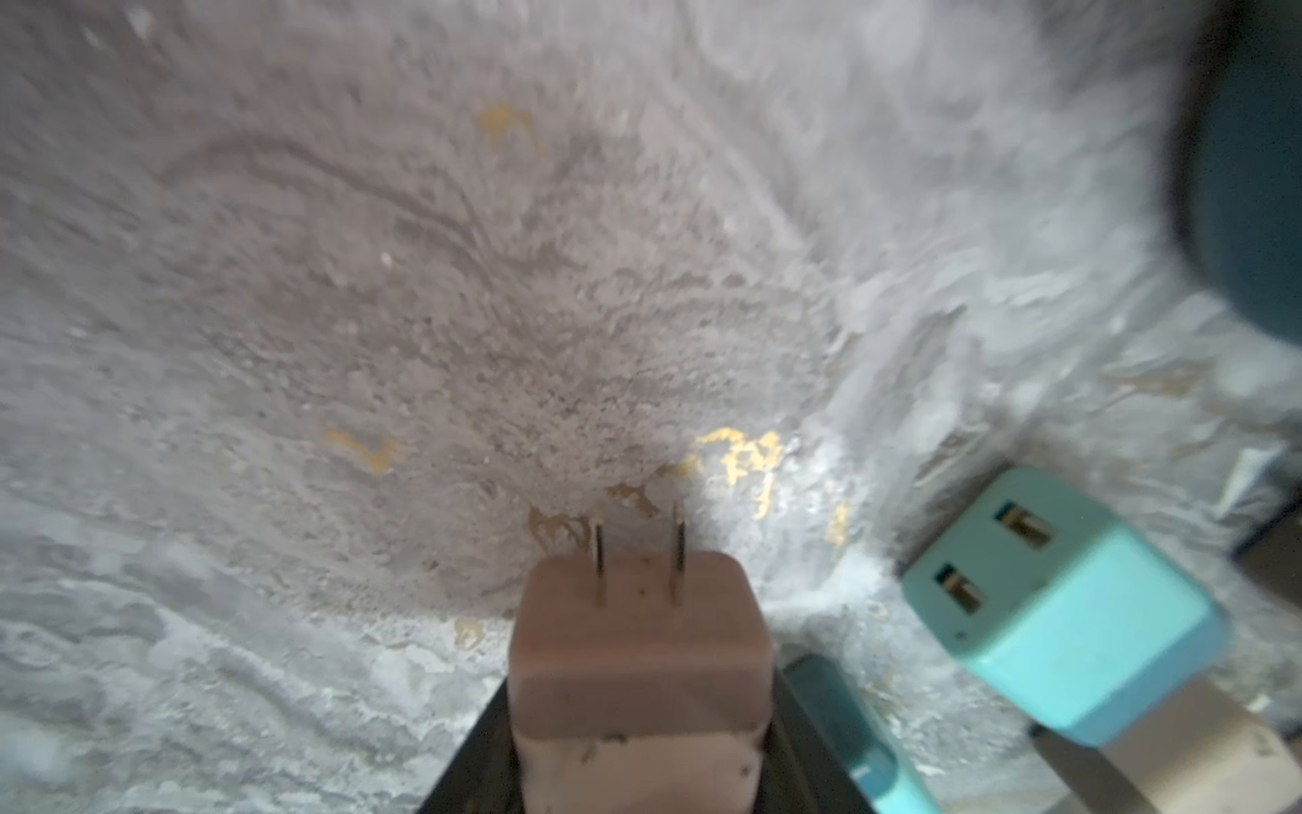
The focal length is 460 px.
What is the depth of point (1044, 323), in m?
0.092
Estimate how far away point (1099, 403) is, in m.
0.100
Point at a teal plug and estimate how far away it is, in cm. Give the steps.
Position in the image: (1041, 589)
Endpoints: (994, 688), (1136, 529)
Span in the image = √((1136 − 994)² + (688 − 529)²) = 213 px
True span ≈ 3.8 cm
Depth = focal length × true span / span in the image = 460 × 3.8 / 213 = 8.2 cm
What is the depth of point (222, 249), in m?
0.075
